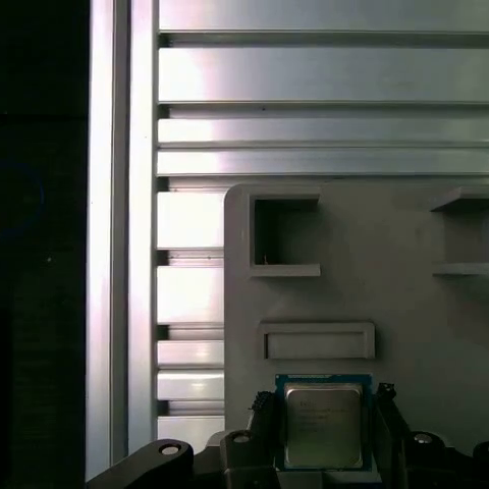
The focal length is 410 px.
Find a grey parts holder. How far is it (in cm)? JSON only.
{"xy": [487, 223], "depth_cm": 20.3}
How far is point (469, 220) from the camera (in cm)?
21.3
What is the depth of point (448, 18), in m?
0.22
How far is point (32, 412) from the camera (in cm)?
105.2
